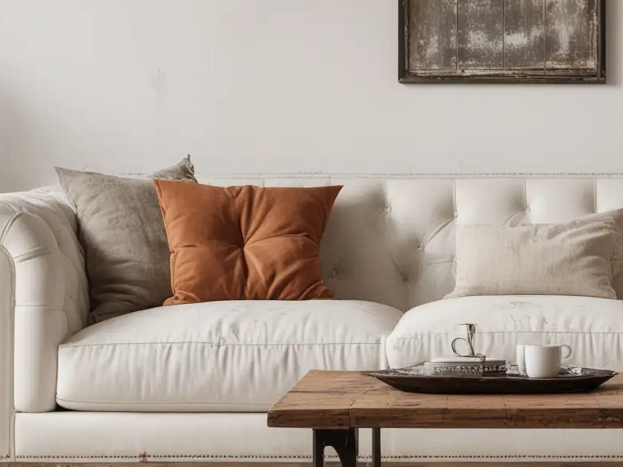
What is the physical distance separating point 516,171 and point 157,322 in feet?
4.60

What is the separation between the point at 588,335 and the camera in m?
3.55

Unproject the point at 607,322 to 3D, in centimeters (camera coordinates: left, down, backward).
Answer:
(-74, 23, -358)

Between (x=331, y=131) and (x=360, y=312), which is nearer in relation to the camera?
(x=360, y=312)

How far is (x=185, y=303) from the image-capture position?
3.98 m

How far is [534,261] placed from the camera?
4003 mm

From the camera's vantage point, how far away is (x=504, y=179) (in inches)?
171

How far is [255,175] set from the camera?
4.58 meters

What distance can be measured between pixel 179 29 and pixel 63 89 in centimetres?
42

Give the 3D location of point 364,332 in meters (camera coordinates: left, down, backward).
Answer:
(-0.13, 0.25, -3.65)

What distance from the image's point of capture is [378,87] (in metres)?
4.64

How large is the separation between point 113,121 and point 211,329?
130 cm

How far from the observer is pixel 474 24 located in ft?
15.0

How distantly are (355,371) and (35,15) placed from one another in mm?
1971

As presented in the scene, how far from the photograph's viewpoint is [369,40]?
464 cm

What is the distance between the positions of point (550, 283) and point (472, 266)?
23 centimetres

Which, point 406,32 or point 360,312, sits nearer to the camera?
point 360,312

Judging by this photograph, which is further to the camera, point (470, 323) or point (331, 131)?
point (331, 131)

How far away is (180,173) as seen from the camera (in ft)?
14.4

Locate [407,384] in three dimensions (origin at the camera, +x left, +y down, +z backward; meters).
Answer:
(-0.18, 0.29, -2.74)

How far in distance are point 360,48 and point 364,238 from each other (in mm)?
692
